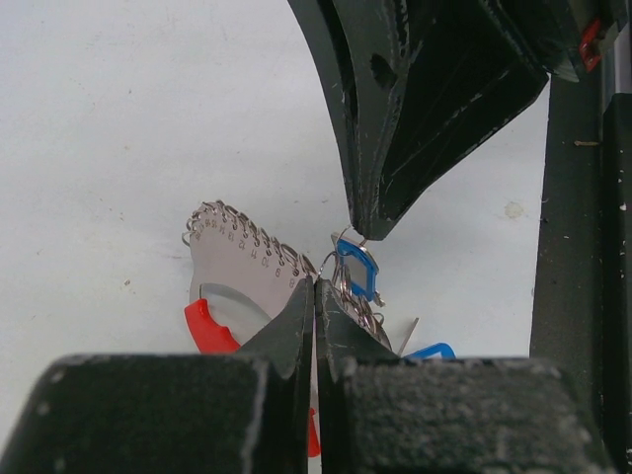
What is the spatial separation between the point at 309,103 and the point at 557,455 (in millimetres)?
320

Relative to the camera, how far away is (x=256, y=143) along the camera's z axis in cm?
30.6

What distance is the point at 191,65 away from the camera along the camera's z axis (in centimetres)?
37.6

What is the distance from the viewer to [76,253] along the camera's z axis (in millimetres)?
281

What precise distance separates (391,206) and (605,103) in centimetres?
24.7

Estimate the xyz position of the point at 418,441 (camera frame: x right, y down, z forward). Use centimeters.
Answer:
(0.8, 1.6, 3.0)

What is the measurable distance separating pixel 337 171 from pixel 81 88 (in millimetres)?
297

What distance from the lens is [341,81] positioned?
10.8 cm

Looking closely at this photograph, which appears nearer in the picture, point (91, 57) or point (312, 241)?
point (312, 241)

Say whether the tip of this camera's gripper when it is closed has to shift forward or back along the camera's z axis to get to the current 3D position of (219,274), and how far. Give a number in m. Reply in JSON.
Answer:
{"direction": "forward", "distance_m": 0.063}

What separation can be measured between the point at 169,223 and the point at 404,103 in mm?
217

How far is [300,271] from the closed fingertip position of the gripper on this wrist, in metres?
0.03

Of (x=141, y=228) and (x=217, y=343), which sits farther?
(x=141, y=228)

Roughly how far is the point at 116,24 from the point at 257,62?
0.21 meters

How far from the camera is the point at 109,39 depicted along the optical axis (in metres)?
0.43

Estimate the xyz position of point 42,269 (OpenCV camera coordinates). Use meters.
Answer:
(-0.202, 0.021, 0.279)

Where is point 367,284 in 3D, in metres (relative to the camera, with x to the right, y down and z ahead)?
(0.022, 0.020, 0.176)

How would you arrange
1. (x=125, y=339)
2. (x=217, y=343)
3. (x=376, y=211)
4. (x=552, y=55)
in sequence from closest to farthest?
(x=552, y=55), (x=376, y=211), (x=217, y=343), (x=125, y=339)

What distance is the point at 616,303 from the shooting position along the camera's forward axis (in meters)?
0.21

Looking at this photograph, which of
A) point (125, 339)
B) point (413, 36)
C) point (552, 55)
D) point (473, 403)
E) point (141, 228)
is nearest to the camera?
point (473, 403)

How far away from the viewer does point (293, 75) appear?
342mm

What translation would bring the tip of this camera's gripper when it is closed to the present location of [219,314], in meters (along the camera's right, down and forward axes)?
(-0.057, 0.027, 0.079)

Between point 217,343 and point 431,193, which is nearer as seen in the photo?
point 217,343

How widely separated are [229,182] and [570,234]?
235 mm

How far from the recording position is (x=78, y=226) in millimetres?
294

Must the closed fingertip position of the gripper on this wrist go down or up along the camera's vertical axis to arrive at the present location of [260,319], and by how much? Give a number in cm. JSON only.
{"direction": "down", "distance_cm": 2.8}

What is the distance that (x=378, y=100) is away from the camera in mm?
100
